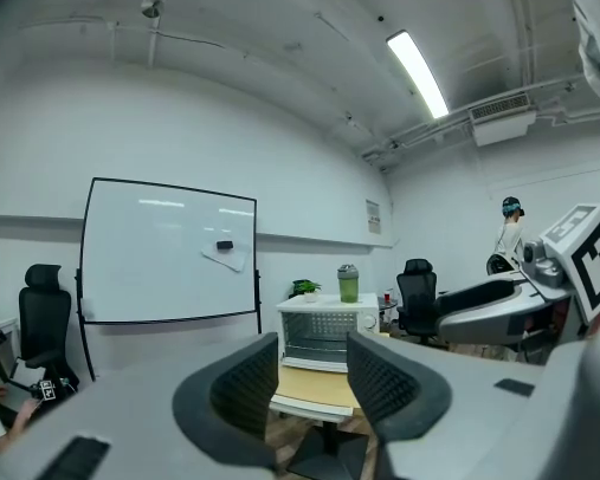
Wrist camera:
**Is the spot at pixel (359, 116) further away from the camera than the spot at pixel (217, 218)? Answer yes or no.**
Yes

**How much deeper does the spot at pixel (369, 214) sit in the image than the spot at pixel (212, 309)? Use a full sentence.**
Relative to the spot at pixel (212, 309), the spot at pixel (369, 214) is further back by 1.75 metres.

**Which is closer to where the photo was taken from, the spot at pixel (310, 115) or the oven at (327, 337)? Use a full sentence.**
The nearer to the camera, of the spot at pixel (310, 115) and the oven at (327, 337), is the oven at (327, 337).

**Depth estimate for the spot at pixel (449, 146), please. Use a full sentence.**
In this image, the depth of the spot at pixel (449, 146) is roughly 2.38 metres.

**how far away is the spot at pixel (451, 201) from the camera in this shot
Use a full sentence.**
The distance between the camera and the spot at pixel (451, 201) comes out to 2.44 metres.

